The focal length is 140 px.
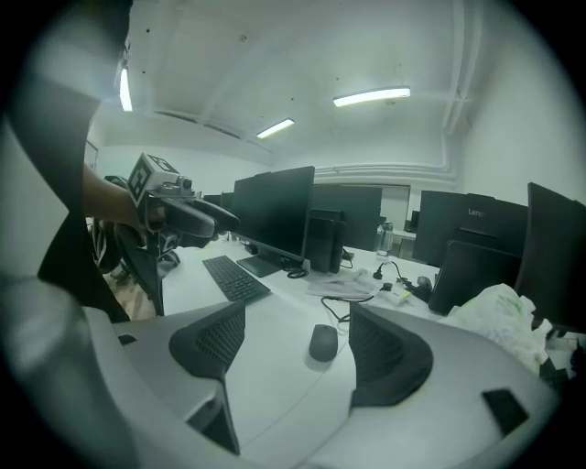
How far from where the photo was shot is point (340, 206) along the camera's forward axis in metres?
0.71

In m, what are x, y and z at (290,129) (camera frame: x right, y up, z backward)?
(-0.099, 3.107, -3.480)

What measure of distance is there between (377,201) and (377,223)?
10.4 centimetres

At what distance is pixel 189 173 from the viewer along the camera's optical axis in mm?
2801

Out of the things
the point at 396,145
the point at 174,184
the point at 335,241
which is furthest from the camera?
the point at 396,145

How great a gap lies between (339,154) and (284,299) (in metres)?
3.69

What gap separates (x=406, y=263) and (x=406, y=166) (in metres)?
2.52

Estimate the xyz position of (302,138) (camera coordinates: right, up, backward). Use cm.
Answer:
(26.1, 296.4, -373.2)

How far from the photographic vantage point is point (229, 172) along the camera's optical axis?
357.9 cm

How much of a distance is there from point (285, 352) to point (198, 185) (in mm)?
3972

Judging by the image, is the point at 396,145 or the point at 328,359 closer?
the point at 328,359

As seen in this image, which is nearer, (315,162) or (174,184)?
(174,184)

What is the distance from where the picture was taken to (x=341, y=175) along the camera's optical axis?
331.3cm

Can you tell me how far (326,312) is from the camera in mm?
382

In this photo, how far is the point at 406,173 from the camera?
7.731 ft

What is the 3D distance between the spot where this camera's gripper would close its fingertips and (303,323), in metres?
0.30

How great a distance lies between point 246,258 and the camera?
72.7 cm

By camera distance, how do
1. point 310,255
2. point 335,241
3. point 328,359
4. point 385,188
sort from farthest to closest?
point 385,188, point 310,255, point 335,241, point 328,359

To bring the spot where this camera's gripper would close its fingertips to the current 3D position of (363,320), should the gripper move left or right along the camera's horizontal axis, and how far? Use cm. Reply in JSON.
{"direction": "right", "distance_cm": 4.8}

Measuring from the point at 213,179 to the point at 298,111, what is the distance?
2.78m

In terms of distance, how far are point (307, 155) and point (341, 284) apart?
409.5 cm

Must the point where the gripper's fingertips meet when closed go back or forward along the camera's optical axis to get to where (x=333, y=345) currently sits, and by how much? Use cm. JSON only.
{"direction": "forward", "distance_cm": 13.9}

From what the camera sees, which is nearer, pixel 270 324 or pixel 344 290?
pixel 270 324

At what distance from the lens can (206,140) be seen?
3.00 metres

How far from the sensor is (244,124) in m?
3.26

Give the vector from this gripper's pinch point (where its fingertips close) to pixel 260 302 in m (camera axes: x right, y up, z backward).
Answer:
(-0.100, -0.162, -0.302)

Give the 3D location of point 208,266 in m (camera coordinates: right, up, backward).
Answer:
(-0.404, -0.145, -0.584)
